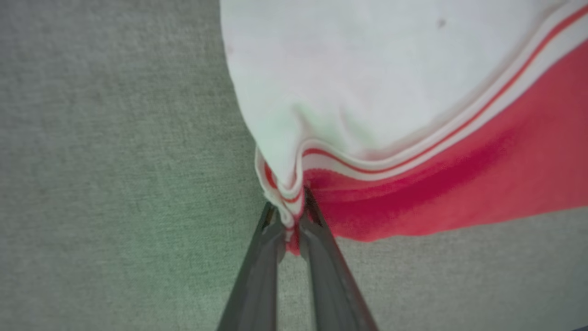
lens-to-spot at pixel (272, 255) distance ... 6.5 cm
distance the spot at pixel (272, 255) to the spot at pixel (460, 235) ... 9.3 cm
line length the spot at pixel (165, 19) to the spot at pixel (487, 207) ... 14.4 cm
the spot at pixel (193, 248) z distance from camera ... 9.4 cm
